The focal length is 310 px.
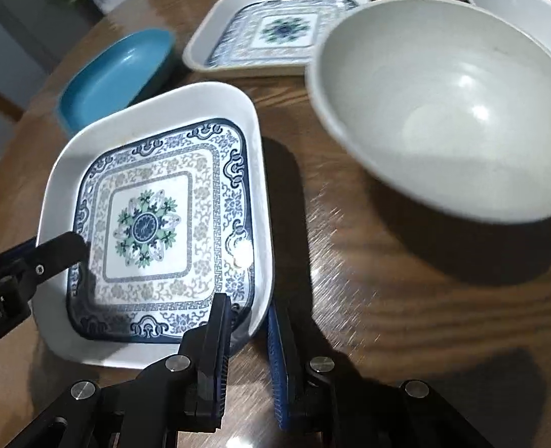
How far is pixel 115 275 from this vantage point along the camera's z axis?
0.488ft

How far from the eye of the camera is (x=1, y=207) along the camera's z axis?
0.27m

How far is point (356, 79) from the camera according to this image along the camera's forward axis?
0.501ft

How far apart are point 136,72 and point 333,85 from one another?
8.62 inches

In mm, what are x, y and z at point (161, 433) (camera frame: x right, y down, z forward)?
(-23, 44, 51)

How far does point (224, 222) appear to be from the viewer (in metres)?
0.14

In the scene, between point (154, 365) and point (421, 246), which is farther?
point (421, 246)

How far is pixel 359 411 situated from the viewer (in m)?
0.06

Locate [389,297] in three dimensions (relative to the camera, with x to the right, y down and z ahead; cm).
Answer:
(5.5, 3.5, 14.0)

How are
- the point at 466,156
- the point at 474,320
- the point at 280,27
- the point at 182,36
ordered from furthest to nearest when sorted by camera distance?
the point at 182,36, the point at 280,27, the point at 466,156, the point at 474,320

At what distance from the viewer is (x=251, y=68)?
21.2 centimetres

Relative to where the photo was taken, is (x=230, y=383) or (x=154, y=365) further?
(x=230, y=383)

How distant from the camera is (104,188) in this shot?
17.1 cm

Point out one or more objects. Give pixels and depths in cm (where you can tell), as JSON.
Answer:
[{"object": "blue plate", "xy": [118, 75], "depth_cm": 26.9}, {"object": "smaller white bowl", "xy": [539, 24]}, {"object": "big white bowl", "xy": [452, 105], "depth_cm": 15.8}, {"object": "smaller patterned plate", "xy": [279, 24], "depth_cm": 23.8}]

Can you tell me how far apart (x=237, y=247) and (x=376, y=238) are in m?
0.07

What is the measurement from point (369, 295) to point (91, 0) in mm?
1476

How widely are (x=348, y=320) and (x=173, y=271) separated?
3.40 inches

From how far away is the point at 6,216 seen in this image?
25.3 centimetres
